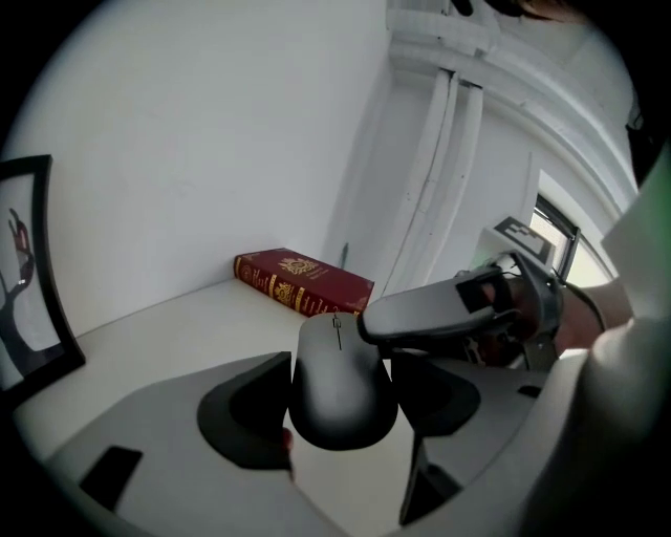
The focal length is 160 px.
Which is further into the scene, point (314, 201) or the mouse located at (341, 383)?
point (314, 201)
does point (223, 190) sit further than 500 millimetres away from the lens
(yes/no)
no
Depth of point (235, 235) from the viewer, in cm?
27 centimetres
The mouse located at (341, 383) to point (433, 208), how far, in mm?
808 millimetres
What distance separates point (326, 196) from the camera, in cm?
56 centimetres
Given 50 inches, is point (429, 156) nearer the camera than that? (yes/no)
yes
